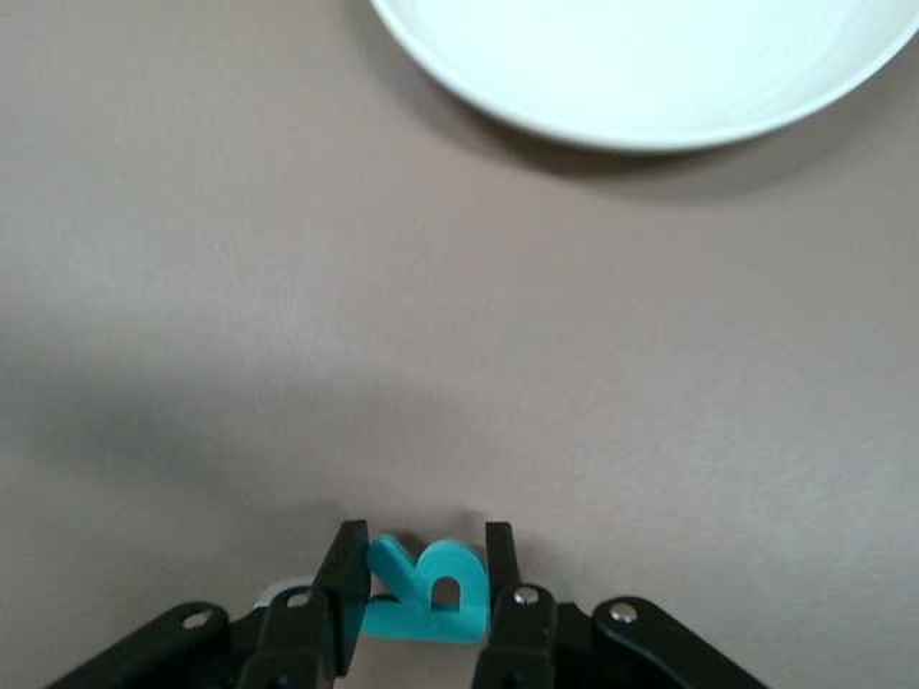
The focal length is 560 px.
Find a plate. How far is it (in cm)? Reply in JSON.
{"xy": [626, 75], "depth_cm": 19.4}
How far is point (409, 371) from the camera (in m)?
0.186
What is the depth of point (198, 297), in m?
0.195
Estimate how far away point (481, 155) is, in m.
0.198
